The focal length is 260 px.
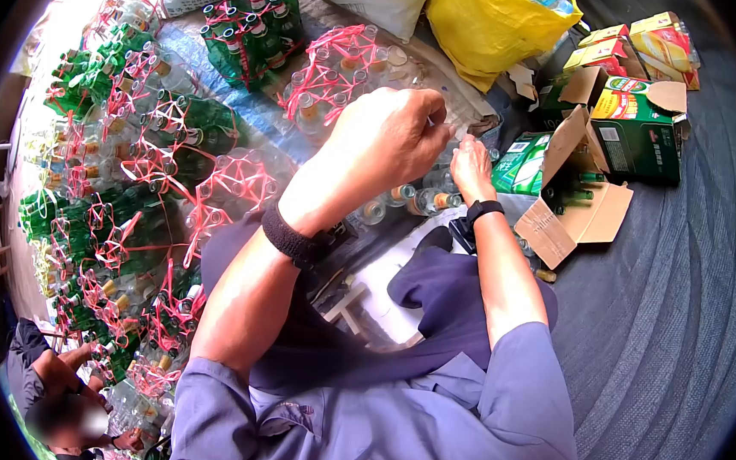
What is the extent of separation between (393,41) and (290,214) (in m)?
0.749

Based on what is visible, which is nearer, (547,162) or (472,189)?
(472,189)

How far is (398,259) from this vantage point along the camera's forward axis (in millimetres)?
750

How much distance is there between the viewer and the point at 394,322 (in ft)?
2.541

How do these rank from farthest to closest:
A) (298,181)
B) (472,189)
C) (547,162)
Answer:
(547,162) > (472,189) > (298,181)

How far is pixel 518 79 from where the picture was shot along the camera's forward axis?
0.689 m

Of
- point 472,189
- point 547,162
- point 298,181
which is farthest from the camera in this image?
point 547,162

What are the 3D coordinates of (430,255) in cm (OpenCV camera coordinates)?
(16.8, 6.8, 69.9)

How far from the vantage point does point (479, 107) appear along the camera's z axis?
2.303 feet

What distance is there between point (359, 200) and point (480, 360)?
309mm

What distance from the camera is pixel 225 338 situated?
199 millimetres

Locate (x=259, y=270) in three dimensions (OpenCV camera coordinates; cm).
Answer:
(-8.7, 3.2, 19.5)

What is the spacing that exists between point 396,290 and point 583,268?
0.551m

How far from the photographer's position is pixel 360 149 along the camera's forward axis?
0.587 feet

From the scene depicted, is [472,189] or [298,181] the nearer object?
[298,181]

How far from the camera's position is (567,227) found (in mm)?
568

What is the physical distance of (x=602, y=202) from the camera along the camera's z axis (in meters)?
0.554

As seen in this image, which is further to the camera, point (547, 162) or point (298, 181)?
point (547, 162)

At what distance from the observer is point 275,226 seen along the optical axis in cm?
18.7

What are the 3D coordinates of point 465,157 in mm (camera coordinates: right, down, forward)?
(167, -127, 422)

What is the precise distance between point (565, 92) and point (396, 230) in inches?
28.08

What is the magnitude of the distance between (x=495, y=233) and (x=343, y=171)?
10.59 inches

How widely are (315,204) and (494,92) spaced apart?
0.819m
